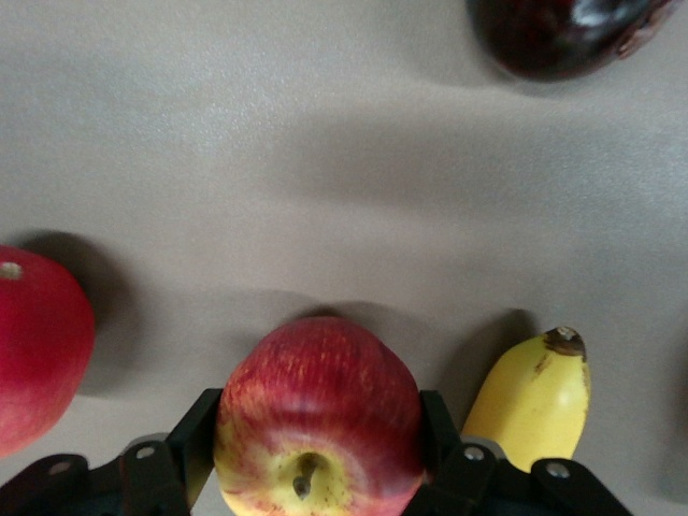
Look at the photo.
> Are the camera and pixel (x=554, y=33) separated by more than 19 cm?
No
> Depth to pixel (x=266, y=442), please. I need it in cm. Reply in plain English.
From the viewpoint of this photo, pixel (x=266, y=442) is 12.3 cm away.
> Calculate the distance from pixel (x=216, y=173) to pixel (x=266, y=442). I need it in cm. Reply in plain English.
Measured in 3D, the distance from pixel (x=216, y=173) to pixel (x=266, y=442) is 10.2 cm.
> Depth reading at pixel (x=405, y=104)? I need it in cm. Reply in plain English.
The distance between the camera and pixel (x=405, y=104) comes out to 15.5 cm.
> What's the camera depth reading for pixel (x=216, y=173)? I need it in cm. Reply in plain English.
In this image, the depth of pixel (x=216, y=173) is roughly 16.4 cm.
